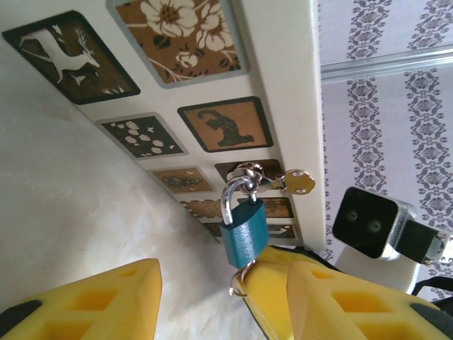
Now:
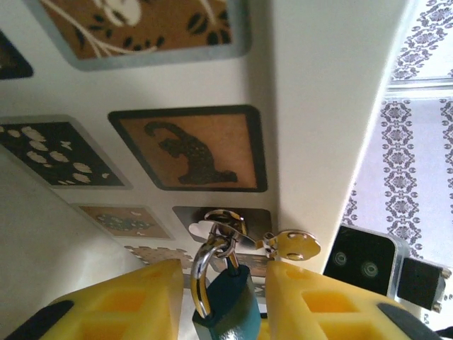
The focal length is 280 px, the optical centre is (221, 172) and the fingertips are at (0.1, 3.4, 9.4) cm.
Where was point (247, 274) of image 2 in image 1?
[262, 204]
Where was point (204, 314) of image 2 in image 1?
[228, 222]
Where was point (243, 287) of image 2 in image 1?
[258, 210]
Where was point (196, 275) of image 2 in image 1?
[224, 198]
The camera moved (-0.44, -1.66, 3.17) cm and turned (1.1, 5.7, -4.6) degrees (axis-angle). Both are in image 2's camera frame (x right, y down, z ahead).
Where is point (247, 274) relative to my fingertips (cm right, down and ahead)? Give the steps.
Match in image 1: (262, 204)
Lens distortion: small
With the camera's turn undone = (262, 204) rotated by (-1.1, -5.7, 4.6) degrees = (231, 211)
Disparity in y = 211 − 274 = -63 px
Pixels from centre = 211 − 172 = 39 px
Depth = (focal length × move down − pixels from centre × move ahead) ÷ disparity = (280 × (-1.66) − 39 × 3.17) ÷ (-63) = (-464.8 − 123.63) ÷ (-63) = -588.43 ÷ (-63) = 9.3 cm
Right of the camera = (x − centre x) × depth ÷ focal length = (247 − 221) × 9.3 ÷ 280 = 0.9 cm
Down from the camera = (y − centre y) × depth ÷ focal length = (274 − 172) × 9.3 ÷ 280 = 3.4 cm
From the fingertips = (right, down, depth) − fingertips = (0.9, 3.4, 9.3) − (0.1, 3.4, 9.4) = (0.8, 0.0, -0.1) cm
Between the fingers? yes
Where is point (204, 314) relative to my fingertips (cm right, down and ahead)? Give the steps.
Match in image 1: (228, 222)
Lens distortion: small
With the camera's turn undone = (228, 222) rotated by (-1.1, -5.7, 4.6) degrees = (196, 227)
Disparity in y = 227 − 314 = -87 px
Pixels from centre = 227 − 172 = 55 px
Depth = (focal length × move down − pixels from centre × move ahead) ÷ disparity = (280 × (-1.66) − 55 × 3.17) ÷ (-87) = (-464.8 − 174.35) ÷ (-87) = -639.15 ÷ (-87) = 7.3 cm
Right of the camera = (x − centre x) × depth ÷ focal length = (204 − 221) × 7.3 ÷ 280 = -0.4 cm
Down from the camera = (y − centre y) × depth ÷ focal length = (314 − 172) × 7.3 ÷ 280 = 3.7 cm
From the fingertips = (right, down, depth) − fingertips = (-0.4, 3.7, 7.3) − (0.1, 3.4, 9.4) = (-0.5, 0.3, -2.1) cm
Between the fingers? yes
